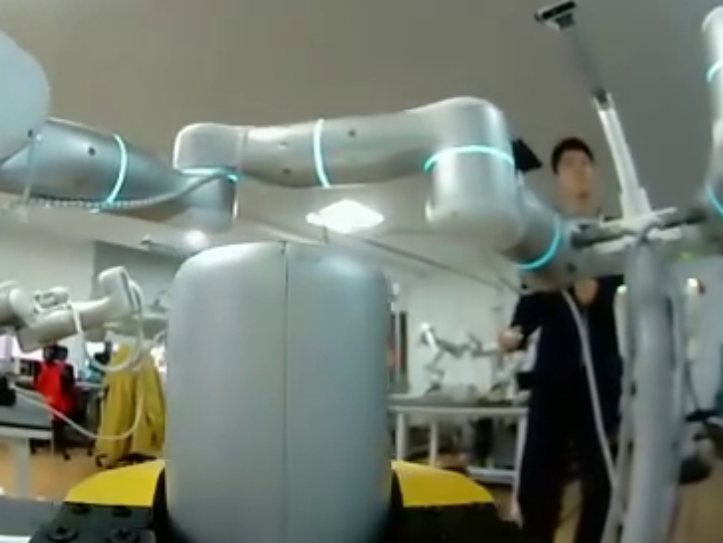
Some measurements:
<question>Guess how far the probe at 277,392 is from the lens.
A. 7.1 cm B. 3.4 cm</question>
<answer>A</answer>
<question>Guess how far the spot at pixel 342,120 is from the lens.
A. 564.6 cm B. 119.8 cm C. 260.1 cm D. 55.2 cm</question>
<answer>D</answer>
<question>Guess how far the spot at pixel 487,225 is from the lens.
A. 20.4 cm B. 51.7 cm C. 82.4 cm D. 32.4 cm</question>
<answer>B</answer>
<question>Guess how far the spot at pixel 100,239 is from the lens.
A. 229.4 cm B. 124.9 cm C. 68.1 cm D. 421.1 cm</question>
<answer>D</answer>
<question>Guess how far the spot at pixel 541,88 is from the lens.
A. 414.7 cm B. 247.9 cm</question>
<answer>B</answer>
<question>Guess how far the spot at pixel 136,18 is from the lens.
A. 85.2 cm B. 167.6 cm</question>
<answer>B</answer>
